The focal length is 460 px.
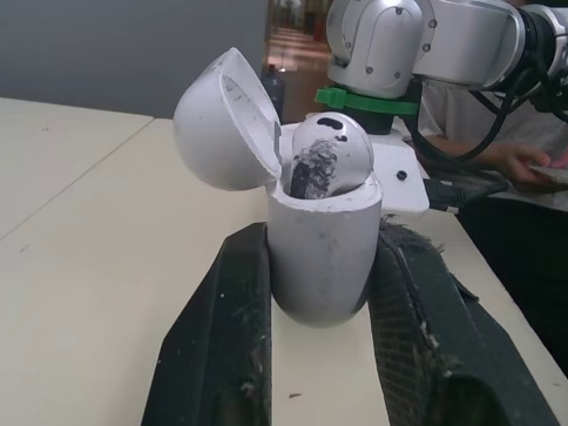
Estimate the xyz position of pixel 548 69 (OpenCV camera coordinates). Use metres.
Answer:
(0.181, -0.098, 0.313)

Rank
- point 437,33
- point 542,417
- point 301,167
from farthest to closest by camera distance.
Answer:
1. point 437,33
2. point 301,167
3. point 542,417

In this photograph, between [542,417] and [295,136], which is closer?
[542,417]

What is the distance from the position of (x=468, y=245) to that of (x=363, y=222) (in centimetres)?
41.5

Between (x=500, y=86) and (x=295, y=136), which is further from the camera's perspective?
(x=500, y=86)

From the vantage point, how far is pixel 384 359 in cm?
7.9

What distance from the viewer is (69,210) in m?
0.403

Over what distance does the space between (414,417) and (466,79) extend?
274 mm

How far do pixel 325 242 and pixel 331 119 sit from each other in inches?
0.85

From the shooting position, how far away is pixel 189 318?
2.70 inches

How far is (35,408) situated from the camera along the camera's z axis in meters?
0.224

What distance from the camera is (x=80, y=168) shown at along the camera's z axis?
1.609 ft

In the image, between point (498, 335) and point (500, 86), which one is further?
point (500, 86)

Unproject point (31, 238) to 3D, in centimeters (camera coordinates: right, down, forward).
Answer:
(-19.4, 2.0, 35.5)

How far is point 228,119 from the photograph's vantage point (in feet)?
0.248

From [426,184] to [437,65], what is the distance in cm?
7.7

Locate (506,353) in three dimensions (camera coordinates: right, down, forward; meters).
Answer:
(0.030, 0.019, 0.063)

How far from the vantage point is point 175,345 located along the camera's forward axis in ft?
0.215

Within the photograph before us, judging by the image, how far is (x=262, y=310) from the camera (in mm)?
68

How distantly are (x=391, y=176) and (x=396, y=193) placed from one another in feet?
0.038

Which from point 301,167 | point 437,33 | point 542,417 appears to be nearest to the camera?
point 542,417

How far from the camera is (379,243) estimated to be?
0.082m
